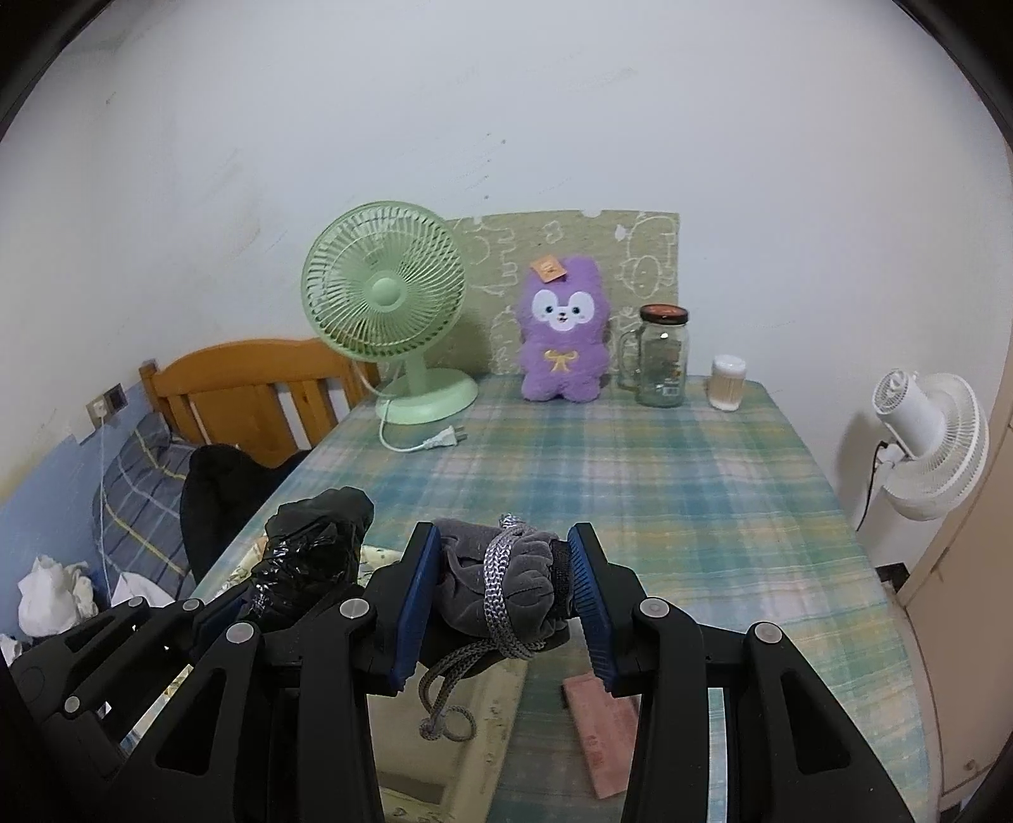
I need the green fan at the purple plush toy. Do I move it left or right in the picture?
Right
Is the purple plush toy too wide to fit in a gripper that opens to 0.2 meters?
No
